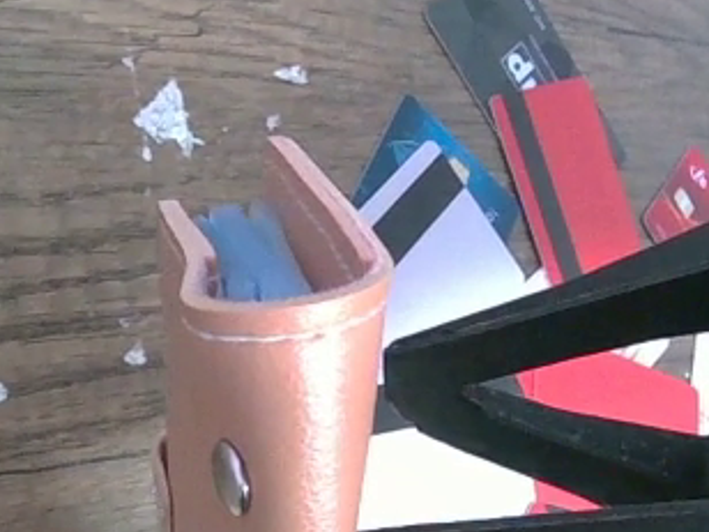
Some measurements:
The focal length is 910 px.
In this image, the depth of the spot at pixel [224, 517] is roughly 0.086 m.
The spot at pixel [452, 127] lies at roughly 0.280 m from the camera.
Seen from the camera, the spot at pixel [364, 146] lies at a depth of 0.255 m.
